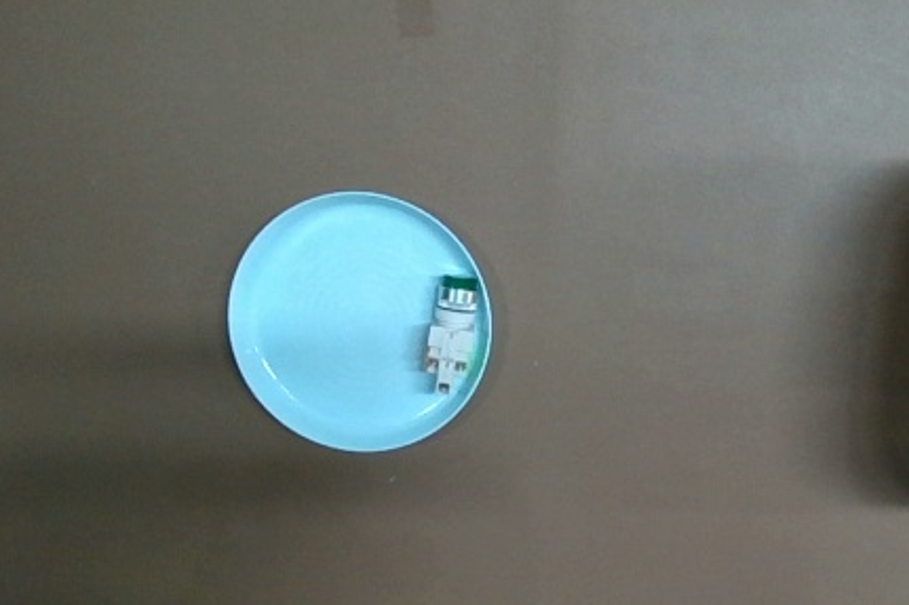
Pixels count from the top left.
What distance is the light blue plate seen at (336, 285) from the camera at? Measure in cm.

~58.1 centimetres.

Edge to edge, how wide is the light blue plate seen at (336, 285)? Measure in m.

~0.186 metres.

